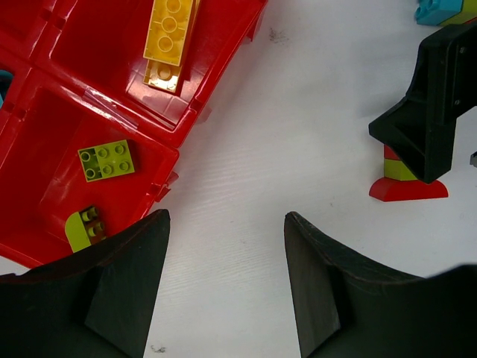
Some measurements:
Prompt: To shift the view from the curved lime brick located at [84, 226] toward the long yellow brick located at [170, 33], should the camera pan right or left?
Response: right

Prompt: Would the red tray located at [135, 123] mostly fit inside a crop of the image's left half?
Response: yes

